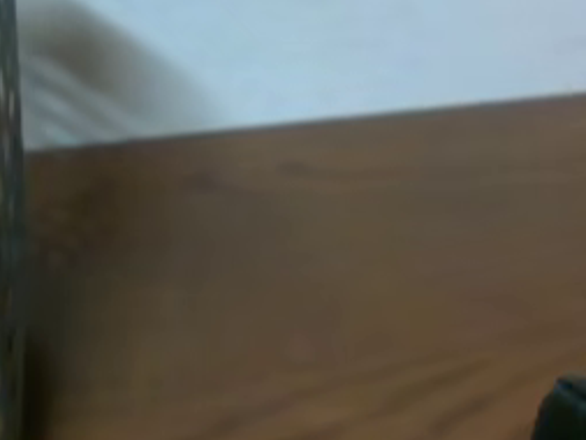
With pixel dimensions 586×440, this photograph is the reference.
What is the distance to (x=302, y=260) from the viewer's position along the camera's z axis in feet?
1.640

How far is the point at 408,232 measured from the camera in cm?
53.0

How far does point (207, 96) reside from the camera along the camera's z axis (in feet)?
2.076

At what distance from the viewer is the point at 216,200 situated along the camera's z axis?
557 millimetres

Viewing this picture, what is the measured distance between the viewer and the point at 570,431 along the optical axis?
9.9 centimetres

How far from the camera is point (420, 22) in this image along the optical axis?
644mm

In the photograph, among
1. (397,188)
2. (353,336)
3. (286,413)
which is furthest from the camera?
(397,188)

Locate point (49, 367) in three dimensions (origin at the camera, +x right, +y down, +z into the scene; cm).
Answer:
(-13.4, 8.2, 40.5)

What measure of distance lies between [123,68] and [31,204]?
0.458ft

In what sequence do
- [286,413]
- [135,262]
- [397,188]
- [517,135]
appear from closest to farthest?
[286,413] → [135,262] → [397,188] → [517,135]

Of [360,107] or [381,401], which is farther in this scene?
[360,107]

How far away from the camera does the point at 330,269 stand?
492mm

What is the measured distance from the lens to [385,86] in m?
0.670

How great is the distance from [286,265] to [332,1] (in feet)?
0.787

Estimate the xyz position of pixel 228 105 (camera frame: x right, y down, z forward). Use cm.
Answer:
(-5.6, -9.8, 64.2)

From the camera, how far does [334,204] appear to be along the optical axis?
558 mm

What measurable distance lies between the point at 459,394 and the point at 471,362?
1.06 inches

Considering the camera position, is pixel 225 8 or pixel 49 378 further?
pixel 225 8

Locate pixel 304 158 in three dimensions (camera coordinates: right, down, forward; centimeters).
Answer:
(0.7, -4.9, 61.4)

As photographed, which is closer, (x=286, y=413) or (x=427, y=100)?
(x=286, y=413)

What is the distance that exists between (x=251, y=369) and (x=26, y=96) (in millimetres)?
320

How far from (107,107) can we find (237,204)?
153 mm

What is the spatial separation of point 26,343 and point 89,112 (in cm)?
25.4
